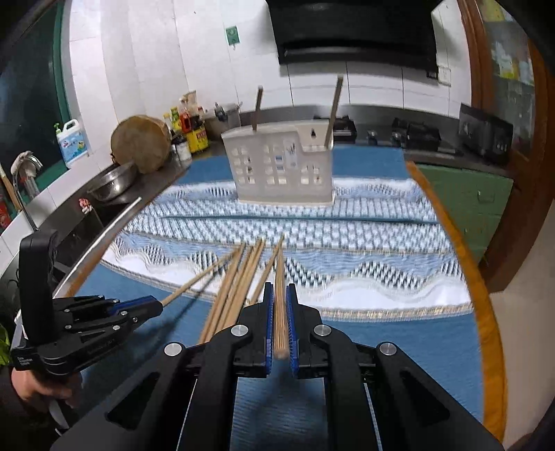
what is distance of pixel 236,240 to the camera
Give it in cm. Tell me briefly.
34.2 centimetres from the camera.

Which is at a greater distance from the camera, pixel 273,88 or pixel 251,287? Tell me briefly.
Pixel 273,88 is farther.

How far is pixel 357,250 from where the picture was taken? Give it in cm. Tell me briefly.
That's 28.3 centimetres.

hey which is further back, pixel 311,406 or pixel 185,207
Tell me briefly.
Pixel 185,207.

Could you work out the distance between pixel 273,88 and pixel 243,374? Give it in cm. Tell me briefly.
I get 131.5 centimetres.

